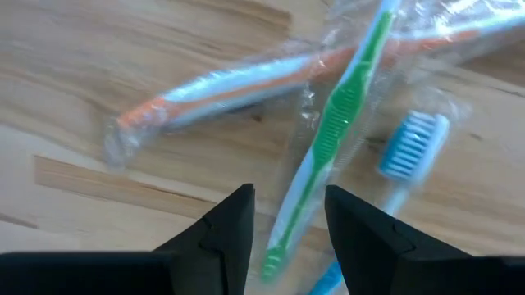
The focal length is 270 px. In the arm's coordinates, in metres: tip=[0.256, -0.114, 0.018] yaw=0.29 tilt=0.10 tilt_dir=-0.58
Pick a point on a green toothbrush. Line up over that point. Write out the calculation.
Green toothbrush: at (338, 123)
Going straight down, the gripper lands at: (284, 178)
Error right in the picture ≈ 0.022 m
Error up in the picture ≈ 0.027 m
Picture right, in the arm's axes = (cos(yaw), sin(yaw)) = (cos(0.29), sin(0.29)) = (0.958, 0.286)
Picture up, in the arm's axes = (-sin(yaw), cos(yaw)) = (-0.286, 0.958)
Move = error right · picture right + error up · picture up = 0.022 · (0.958, 0.286) + 0.027 · (-0.286, 0.958) = (0.013, 0.032) m
New position = tip + move = (0.256, -0.114) + (0.013, 0.032) = (0.269, -0.082) m
Distance to move = √(0.013² + 0.032²) = 0.035 m
Lined up before the move (within 0.02 m)? 0.035 ≥ 0.02, so no
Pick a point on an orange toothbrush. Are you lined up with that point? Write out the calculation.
Orange toothbrush: at (221, 86)
Going straight down, the gripper lands at: (284, 178)
Error right in the picture ≈ -0.026 m
Error up in the picture ≈ 0.042 m
Picture right, in the arm's axes = (cos(yaw), sin(yaw)) = (cos(0.29), sin(0.29)) = (0.958, 0.286)
Picture up, in the arm's axes = (-sin(yaw), cos(yaw)) = (-0.286, 0.958)
Move = error right · picture right + error up · picture up = -0.026 · (0.958, 0.286) + 0.042 · (-0.286, 0.958) = (-0.037, 0.033) m
New position = tip + move = (0.256, -0.114) + (-0.037, 0.033) = (0.219, -0.081) m
Distance to move = √((-0.037)² + 0.033²) = 0.050 m
Lined up (within 0.02 m)? 0.050 ≥ 0.02, so no
